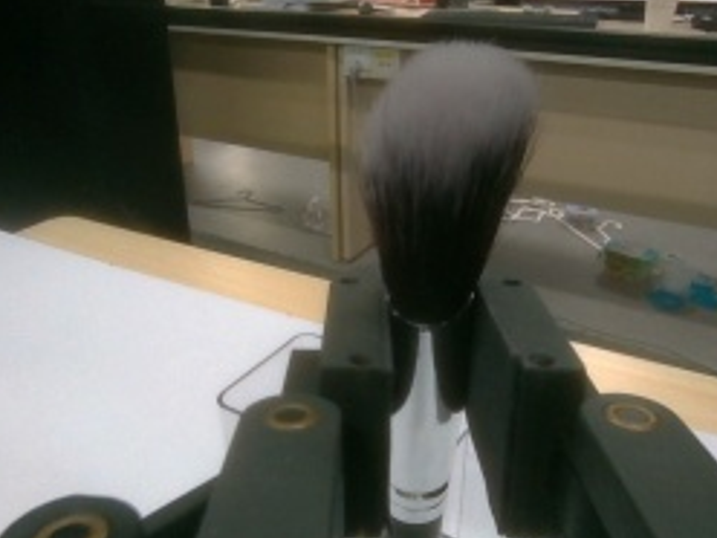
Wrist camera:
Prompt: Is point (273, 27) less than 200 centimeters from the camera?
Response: Yes

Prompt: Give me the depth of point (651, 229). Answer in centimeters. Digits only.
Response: 199.0

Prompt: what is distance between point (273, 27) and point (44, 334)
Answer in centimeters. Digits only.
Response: 96.4

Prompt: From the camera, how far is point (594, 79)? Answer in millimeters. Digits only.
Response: 1419

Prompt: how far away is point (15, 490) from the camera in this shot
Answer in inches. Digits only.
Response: 13.4

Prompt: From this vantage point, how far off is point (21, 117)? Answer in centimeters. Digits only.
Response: 130.0

